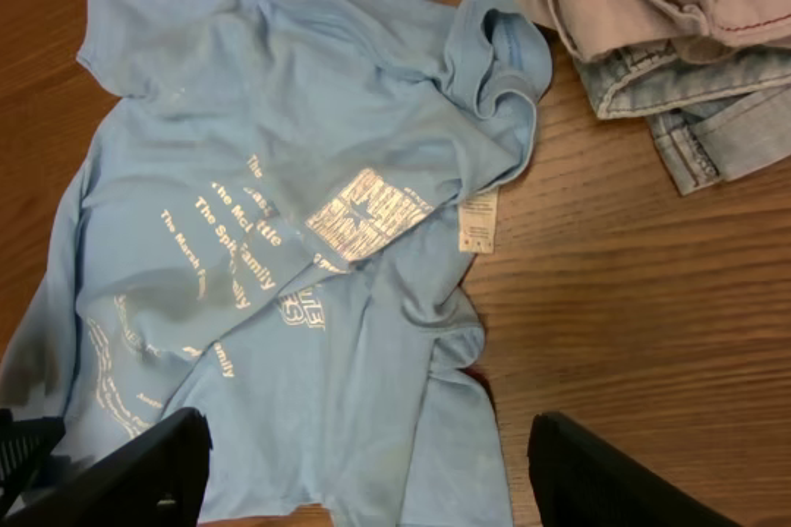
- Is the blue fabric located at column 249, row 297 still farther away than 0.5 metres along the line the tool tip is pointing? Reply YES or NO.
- NO
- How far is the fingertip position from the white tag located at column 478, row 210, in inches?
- roughly 8.3 inches
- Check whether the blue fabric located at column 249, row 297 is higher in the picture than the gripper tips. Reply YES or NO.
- YES.
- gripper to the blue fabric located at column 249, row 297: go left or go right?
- That's left.
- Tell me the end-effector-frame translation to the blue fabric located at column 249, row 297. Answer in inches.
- Move 3.4 inches left, 3.7 inches down and 8.9 inches forward.
